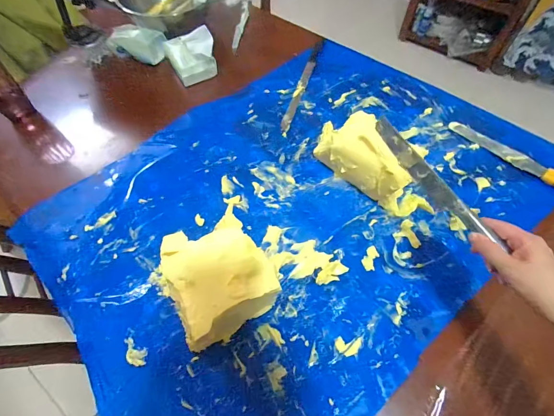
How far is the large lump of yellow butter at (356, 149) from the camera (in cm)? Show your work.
Endpoints: (329, 121), (376, 200)
True size: about 17.2 cm
Size in the image = sqrt((376 - 329)^2 + (200 - 121)^2) = 92 px
Focal length: about 310 px
Depth = focal length * true size / size in the image = 310 * 17.2 / 92 = 58.0 cm
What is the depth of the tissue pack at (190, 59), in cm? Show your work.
Endpoints: (182, 35), (202, 82)
True size: about 12.6 cm
Size in the image = sqrt((202 - 182)^2 + (82 - 35)^2) = 51 px
Depth = focal length * true size / size in the image = 310 * 12.6 / 51 = 76.6 cm
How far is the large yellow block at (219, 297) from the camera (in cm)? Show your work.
Endpoints: (180, 233), (227, 340)
True size: about 18.4 cm
Size in the image = sqrt((227 - 180)^2 + (340 - 233)^2) = 117 px
Depth = focal length * true size / size in the image = 310 * 18.4 / 117 = 48.8 cm
